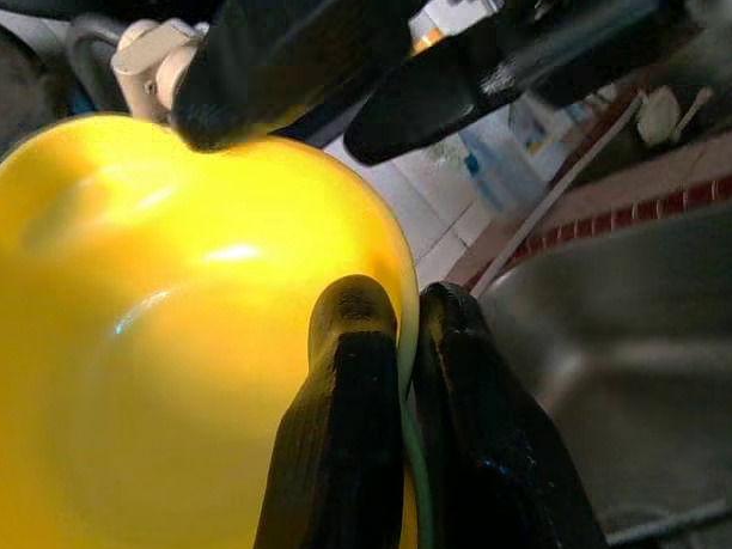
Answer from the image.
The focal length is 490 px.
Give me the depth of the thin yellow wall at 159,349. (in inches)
Close to 5.6 in.
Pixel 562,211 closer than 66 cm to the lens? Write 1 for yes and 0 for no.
1
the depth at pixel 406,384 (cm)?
About 7.9 cm from the camera.
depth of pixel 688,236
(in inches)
Depth: 13.6 in.
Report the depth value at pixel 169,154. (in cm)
It's about 13.7 cm away.
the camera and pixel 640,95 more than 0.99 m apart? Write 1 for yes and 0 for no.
0
